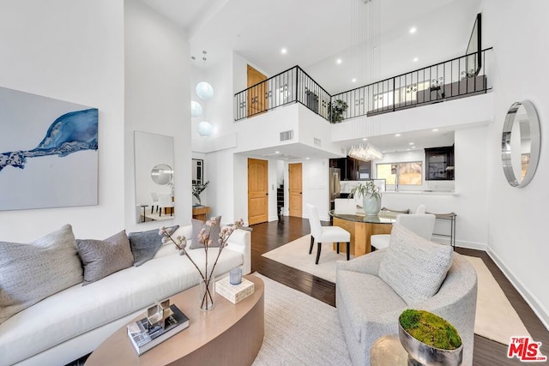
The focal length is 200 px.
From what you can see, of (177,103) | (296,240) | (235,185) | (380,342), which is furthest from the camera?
(235,185)

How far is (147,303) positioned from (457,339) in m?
2.11

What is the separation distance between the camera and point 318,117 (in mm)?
5125

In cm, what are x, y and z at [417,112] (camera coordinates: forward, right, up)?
(430, 309, 152)

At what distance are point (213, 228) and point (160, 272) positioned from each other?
0.82m

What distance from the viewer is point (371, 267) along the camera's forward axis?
1.93 m

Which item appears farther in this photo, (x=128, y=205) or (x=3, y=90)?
(x=128, y=205)

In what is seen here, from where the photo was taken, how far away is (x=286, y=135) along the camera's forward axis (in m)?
4.48

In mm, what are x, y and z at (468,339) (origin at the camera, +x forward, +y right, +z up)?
(1145, 1121, -901)

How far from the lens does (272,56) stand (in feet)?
20.0

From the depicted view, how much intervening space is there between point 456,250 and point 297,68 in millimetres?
5011

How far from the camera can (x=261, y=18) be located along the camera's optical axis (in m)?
4.55

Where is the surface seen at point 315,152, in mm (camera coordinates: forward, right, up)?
(5625, 1155, 875)

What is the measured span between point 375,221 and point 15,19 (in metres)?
4.89

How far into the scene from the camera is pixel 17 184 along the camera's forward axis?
2037mm

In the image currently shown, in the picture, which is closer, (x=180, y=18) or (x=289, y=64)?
(x=180, y=18)

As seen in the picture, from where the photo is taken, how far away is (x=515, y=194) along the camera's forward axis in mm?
2646

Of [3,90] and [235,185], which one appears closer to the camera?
[3,90]

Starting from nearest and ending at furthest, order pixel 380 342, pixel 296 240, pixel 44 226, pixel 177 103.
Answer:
pixel 380 342, pixel 44 226, pixel 177 103, pixel 296 240

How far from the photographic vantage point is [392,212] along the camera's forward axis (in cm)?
428

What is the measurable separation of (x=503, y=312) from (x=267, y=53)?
699 cm

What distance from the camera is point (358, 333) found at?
4.00 ft

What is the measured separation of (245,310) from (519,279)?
3388mm
